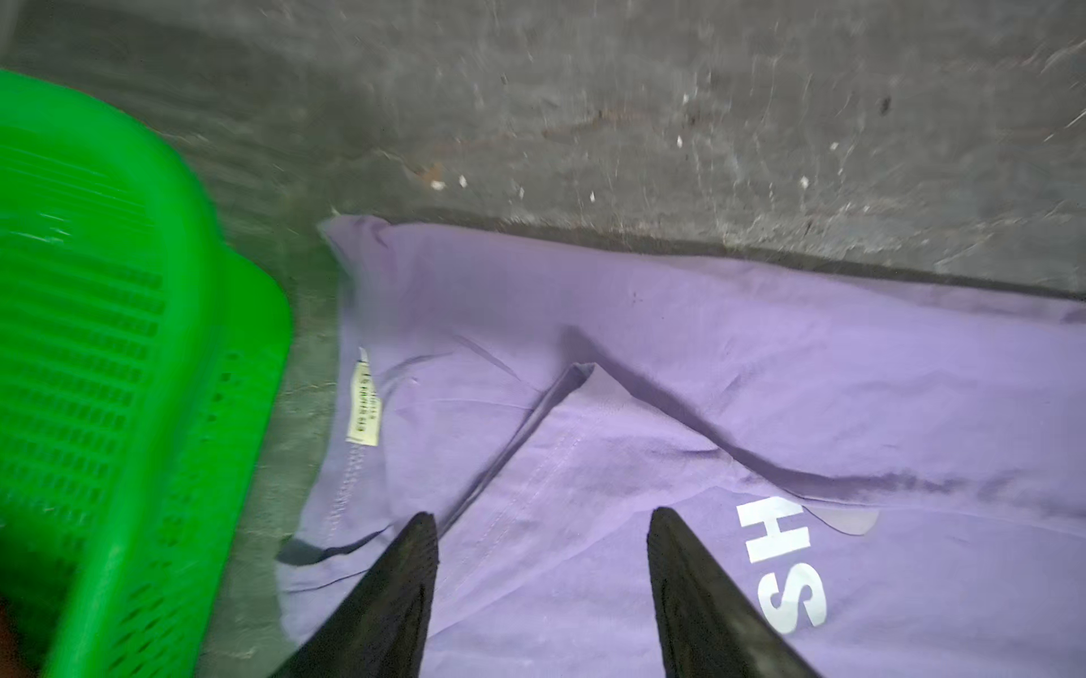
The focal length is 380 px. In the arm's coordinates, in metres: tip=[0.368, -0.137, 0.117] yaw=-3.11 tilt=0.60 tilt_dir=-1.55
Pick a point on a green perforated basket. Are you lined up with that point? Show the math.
Green perforated basket: at (147, 294)
Going straight down, the gripper lands at: (537, 459)
Gap right in the image ≈ -0.205 m
Gap up in the image ≈ 0.081 m
Image right, in the arm's axes = (cos(yaw), sin(yaw)) = (cos(-3.11), sin(-3.11)) = (-1.000, -0.032)
Image up, in the arm's axes = (-sin(yaw), cos(yaw)) = (0.032, -1.000)
Move = gap right * image right + gap up * image up = -0.205 * (-1.000, -0.032) + 0.081 * (0.032, -1.000) = (0.208, -0.074) m
New position = tip + move = (0.368, -0.137) + (0.208, -0.074) = (0.576, -0.211) m
Distance to move = sqrt(0.208^2 + (-0.074)^2) = 0.221 m
Lined up (within 0.02 m)? 0.221 >= 0.02, so no
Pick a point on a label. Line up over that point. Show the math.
Label: at (363, 404)
Going straight down, the gripper lands at: (537, 459)
Gap right in the image ≈ -0.091 m
Gap up in the image ≈ 0.027 m
Image right, in the arm's axes = (cos(yaw), sin(yaw)) = (cos(-3.11), sin(-3.11)) = (-1.000, -0.032)
Image up, in the arm's axes = (-sin(yaw), cos(yaw)) = (0.032, -1.000)
Move = gap right * image right + gap up * image up = -0.091 * (-1.000, -0.032) + 0.027 * (0.032, -1.000) = (0.092, -0.024) m
New position = tip + move = (0.368, -0.137) + (0.092, -0.024) = (0.460, -0.161) m
Distance to move = sqrt(0.092^2 + (-0.024)^2) = 0.095 m
Lined up before moving (within 0.02 m)? 0.095 >= 0.02, so no
